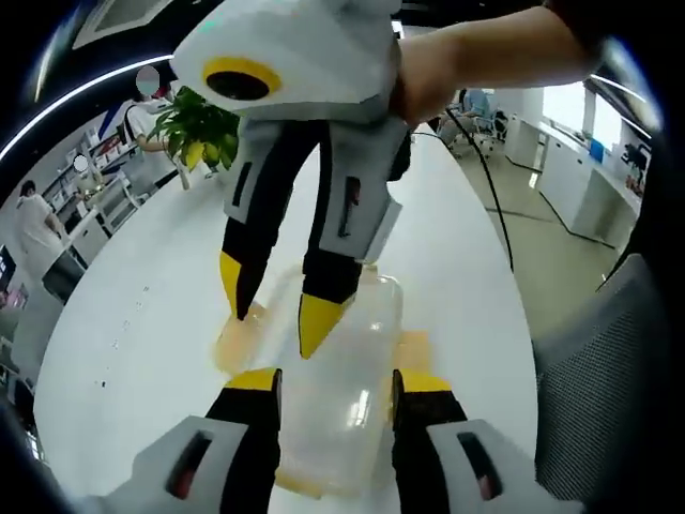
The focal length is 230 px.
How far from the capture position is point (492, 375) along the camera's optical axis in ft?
0.565

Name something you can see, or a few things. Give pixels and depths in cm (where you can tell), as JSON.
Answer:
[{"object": "potted green plant", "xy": [198, 129], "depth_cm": 36.9}, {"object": "grey mesh chair", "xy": [606, 375]}, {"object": "clear plastic food container", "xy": [348, 369]}, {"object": "white table", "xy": [450, 246], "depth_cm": 30.4}]

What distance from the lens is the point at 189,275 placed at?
32.8 cm

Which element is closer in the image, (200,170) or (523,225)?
(200,170)

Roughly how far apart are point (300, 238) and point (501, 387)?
342 mm

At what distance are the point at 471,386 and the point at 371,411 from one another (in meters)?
0.101

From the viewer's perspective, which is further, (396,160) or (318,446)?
(318,446)

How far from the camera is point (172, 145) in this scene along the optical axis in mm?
383

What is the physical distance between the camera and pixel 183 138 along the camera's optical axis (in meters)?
0.374

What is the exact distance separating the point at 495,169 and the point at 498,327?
10.069 ft

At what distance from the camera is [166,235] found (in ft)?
1.465

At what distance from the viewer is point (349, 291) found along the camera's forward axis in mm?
105

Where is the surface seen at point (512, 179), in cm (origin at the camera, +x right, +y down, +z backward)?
(216.8, -106.7, -208.8)

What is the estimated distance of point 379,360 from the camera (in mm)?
209

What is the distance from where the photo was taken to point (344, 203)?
0.309ft

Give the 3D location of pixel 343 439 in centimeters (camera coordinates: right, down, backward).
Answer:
(0.3, 15.6, -15.7)

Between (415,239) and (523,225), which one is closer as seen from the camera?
(415,239)

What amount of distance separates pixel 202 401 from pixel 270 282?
181mm
